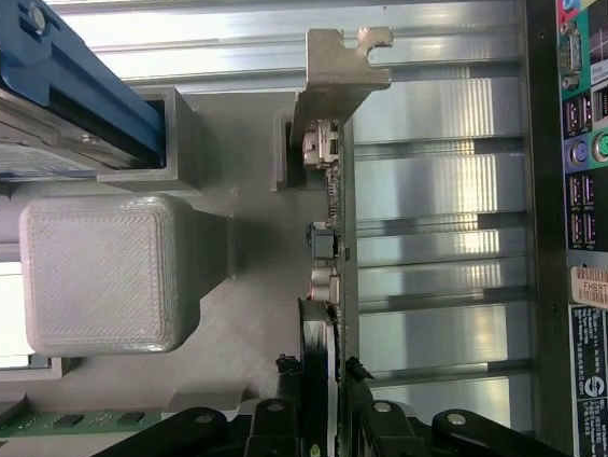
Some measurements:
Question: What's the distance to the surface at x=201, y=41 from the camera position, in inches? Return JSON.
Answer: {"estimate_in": 8.6}

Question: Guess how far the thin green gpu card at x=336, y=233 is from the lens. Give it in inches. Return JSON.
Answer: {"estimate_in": 5.6}

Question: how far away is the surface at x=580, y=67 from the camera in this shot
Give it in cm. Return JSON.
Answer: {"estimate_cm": 19.2}

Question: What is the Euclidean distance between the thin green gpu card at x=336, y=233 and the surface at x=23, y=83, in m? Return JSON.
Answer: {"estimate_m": 0.093}

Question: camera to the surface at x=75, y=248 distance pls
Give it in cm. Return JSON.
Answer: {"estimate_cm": 7.2}

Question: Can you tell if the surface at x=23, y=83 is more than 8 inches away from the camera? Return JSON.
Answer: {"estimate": false}

